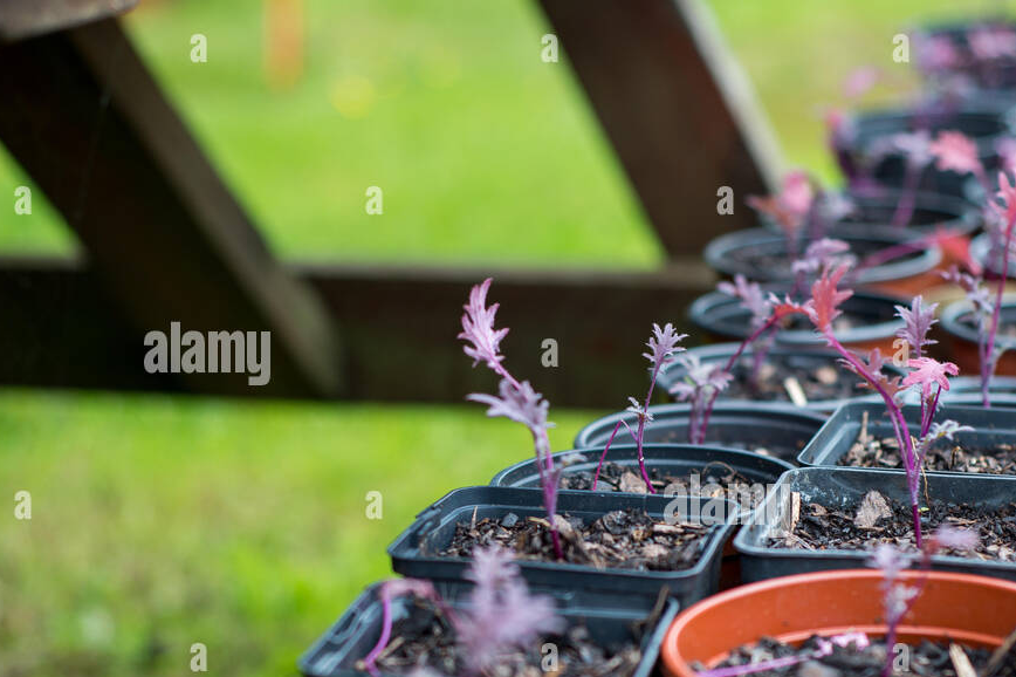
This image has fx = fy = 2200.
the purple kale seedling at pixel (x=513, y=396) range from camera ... 51.1 cm.
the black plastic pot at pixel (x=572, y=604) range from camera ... 52.2 cm.
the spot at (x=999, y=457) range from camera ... 65.3 cm.
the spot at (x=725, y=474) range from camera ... 61.1 cm.
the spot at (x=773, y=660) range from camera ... 51.7 cm.
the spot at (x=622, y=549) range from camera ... 55.5 cm.
